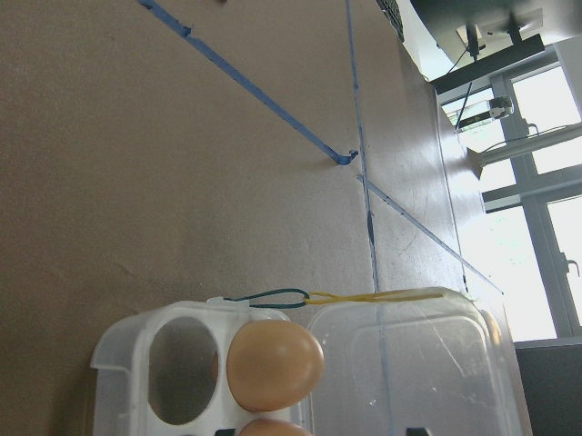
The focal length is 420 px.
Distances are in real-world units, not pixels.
Operator: how far apart the point at x=115, y=143 and the point at x=63, y=207
Robot: Looks like 4.6 centimeters.
Operator: Can you estimate how far the point at x=369, y=16 is from the point at x=206, y=289?
Robot: I get 59.6 centimeters.
Operator: distance from camera to the point at x=206, y=289?
Robot: 24.0 centimeters or so.
Operator: For my depth test, please say which of the point at x=369, y=16 and the point at x=231, y=374 is the farther object.
Robot: The point at x=369, y=16 is farther.
Operator: Roughly how far is the point at x=231, y=374 from the point at x=266, y=222 in the actual scene?
Robot: Looks like 13.4 centimeters.
